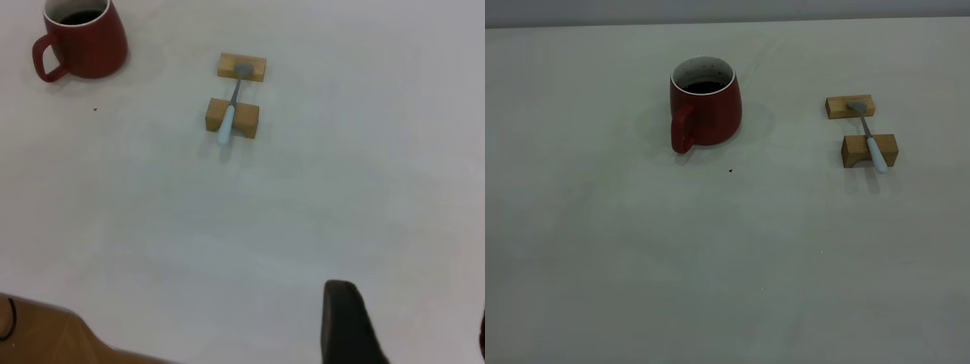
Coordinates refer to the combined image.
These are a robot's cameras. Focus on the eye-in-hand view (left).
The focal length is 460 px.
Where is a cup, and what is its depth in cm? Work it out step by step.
Location: (79, 42)
Opposite edges: (36, 41), (126, 41)
Span in the image = 126 - 36 = 90 px
Physical span ≈ 10.7 cm
Distance = focal length * physical span / span in the image = 460 * 10.7 / 90 = 54.7 cm
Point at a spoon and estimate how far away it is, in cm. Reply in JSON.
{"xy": [229, 122], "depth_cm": 53.3}
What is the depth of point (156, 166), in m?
0.537
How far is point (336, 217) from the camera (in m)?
0.514
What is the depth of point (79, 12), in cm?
57.6
